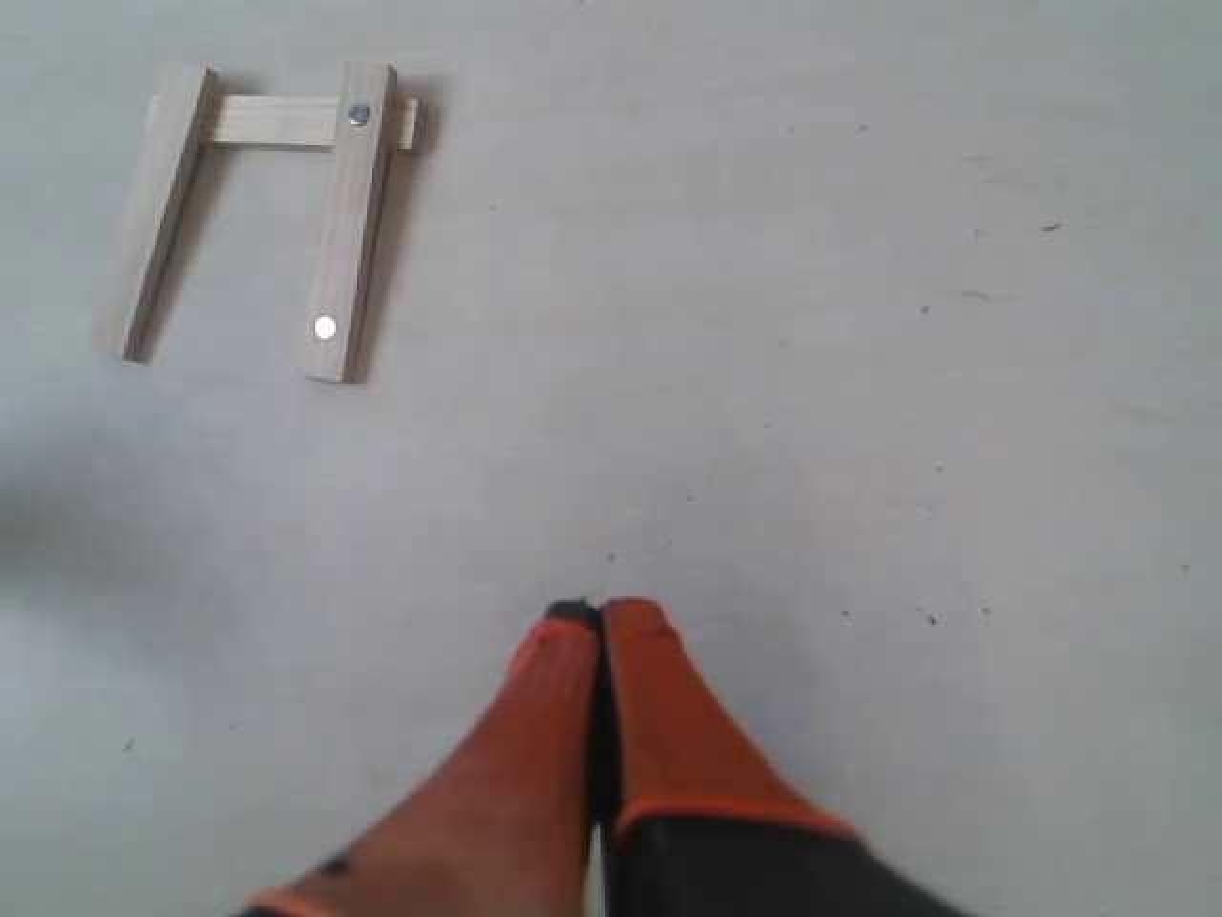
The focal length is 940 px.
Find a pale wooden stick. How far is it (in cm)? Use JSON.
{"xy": [176, 128], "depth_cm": 34.1}
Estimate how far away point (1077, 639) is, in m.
0.246
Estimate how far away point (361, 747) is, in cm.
29.4
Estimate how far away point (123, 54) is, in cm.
36.7
